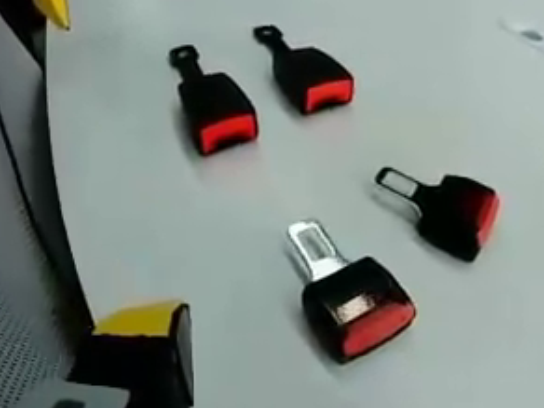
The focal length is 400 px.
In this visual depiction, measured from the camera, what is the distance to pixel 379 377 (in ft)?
0.68

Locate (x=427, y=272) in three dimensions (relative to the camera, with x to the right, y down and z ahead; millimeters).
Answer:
(101, 49, 247)

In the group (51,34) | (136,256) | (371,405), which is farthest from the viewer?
(51,34)

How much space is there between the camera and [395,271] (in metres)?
0.25

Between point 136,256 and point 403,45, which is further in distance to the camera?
point 403,45

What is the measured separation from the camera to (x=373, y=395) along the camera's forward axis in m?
0.20

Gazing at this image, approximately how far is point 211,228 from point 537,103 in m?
0.39

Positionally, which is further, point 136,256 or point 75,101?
point 75,101

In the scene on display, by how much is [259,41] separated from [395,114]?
176 mm

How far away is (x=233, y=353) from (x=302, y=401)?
4.7 centimetres

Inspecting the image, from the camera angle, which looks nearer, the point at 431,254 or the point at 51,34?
the point at 431,254

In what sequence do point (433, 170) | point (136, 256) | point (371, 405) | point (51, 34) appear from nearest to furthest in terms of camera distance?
point (371, 405)
point (136, 256)
point (433, 170)
point (51, 34)

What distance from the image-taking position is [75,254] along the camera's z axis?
25.2 centimetres

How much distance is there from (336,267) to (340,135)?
5.19 inches

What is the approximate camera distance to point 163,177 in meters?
0.30

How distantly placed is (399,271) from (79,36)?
1.463 ft

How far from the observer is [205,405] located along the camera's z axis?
19.7 centimetres

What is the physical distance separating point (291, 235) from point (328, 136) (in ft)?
0.35

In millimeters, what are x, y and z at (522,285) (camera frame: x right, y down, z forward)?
(172, 65, 236)

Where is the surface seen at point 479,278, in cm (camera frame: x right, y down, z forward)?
(13.9, 5.6, 24.3)

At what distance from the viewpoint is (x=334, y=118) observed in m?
0.34

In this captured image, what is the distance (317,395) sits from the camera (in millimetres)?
201

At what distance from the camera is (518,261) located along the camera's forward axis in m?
0.25
